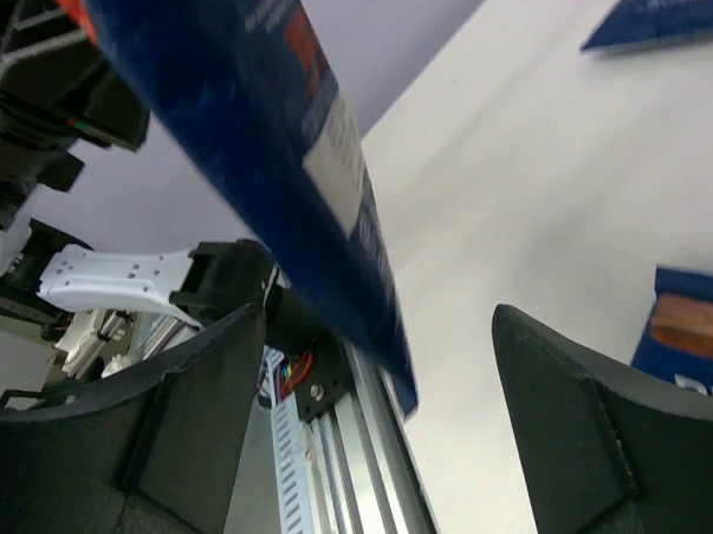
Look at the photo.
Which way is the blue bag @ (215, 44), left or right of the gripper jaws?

left

